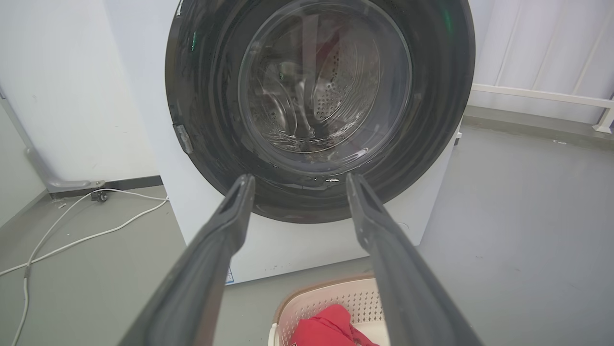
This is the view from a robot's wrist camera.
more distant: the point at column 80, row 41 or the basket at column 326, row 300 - the point at column 80, row 41
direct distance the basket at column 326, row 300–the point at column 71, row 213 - 1.079 m
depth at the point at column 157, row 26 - 0.311 m
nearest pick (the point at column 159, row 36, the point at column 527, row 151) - the point at column 159, row 36
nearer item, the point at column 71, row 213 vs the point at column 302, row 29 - the point at column 302, row 29
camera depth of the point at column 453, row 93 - 0.410 m
